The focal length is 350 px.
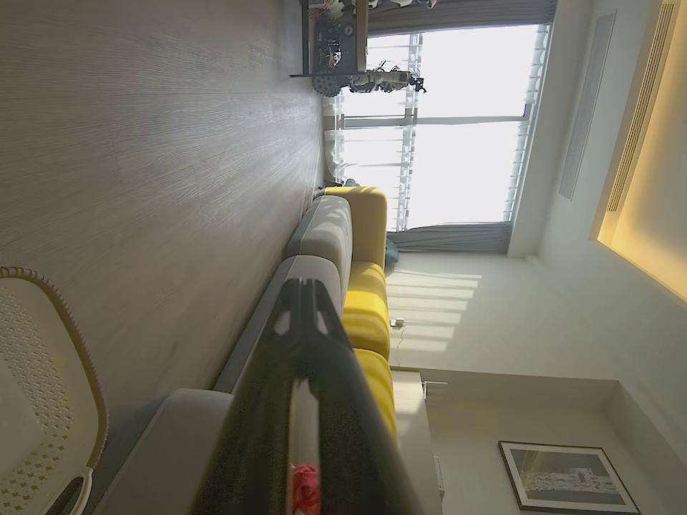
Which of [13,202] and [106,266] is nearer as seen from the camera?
[13,202]

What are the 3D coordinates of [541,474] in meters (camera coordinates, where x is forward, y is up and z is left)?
(2.208, -1.320, -1.197)

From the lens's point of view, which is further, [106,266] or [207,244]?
[207,244]

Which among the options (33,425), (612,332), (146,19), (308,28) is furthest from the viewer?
(612,332)

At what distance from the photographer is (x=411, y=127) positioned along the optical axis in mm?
3899

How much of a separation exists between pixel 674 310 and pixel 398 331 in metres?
1.91

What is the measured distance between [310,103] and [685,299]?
315.3cm

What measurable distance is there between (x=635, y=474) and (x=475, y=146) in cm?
314.9

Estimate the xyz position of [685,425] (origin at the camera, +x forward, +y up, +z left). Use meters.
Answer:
(2.318, -1.080, -2.185)

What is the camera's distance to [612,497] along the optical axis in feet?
6.87

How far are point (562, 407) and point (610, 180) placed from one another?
2.02 meters

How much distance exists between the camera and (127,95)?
671 millimetres

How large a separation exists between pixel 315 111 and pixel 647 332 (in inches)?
126.10

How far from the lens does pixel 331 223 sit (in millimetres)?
2337

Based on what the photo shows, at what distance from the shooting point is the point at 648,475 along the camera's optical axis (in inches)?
88.53

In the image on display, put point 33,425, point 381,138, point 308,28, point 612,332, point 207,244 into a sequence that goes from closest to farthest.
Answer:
point 33,425
point 207,244
point 308,28
point 612,332
point 381,138

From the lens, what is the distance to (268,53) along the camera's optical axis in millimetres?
1661

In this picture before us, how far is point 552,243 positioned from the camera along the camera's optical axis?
4065 millimetres

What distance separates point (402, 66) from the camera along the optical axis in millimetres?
3595

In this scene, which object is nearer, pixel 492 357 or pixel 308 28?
pixel 308 28

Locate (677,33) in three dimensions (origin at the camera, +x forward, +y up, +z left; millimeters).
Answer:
(2615, 1679, -2512)

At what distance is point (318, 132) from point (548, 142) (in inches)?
97.70

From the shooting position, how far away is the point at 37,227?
1.574ft
